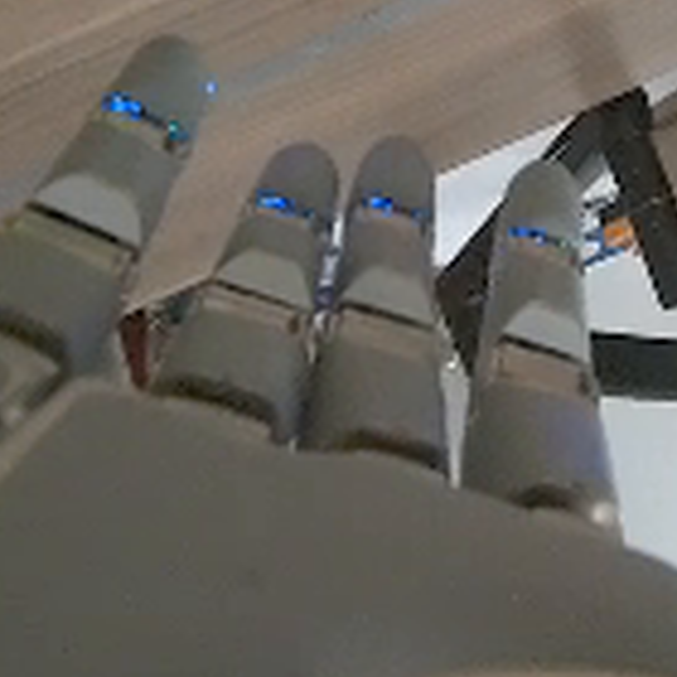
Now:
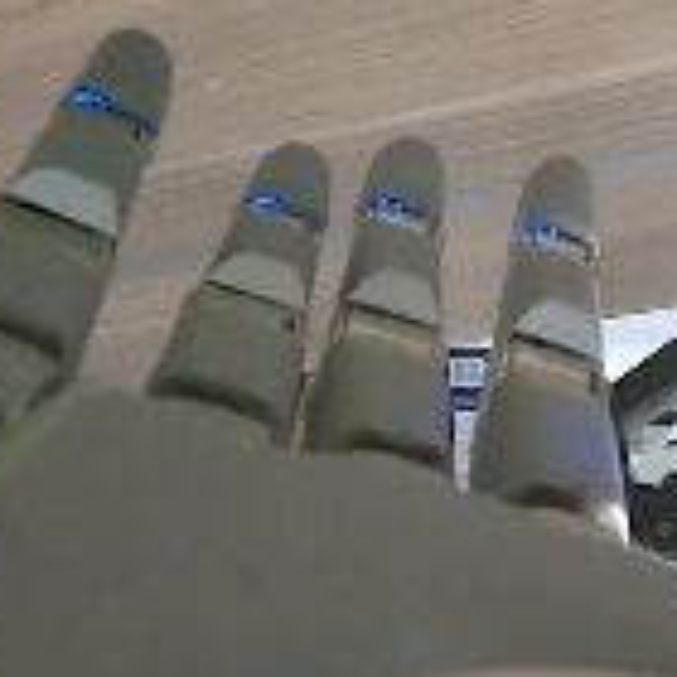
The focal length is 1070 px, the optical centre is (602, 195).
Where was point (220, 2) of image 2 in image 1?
out of view
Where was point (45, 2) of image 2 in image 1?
out of view
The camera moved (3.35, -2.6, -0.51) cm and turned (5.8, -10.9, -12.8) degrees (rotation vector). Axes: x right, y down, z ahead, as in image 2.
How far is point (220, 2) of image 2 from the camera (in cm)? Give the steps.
Same point in image 1: out of view, so can't triangulate
Depth ~ 28.4 cm
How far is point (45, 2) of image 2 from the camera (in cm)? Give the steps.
Same point in image 1: out of view, so can't triangulate
Depth ~ 27.5 cm
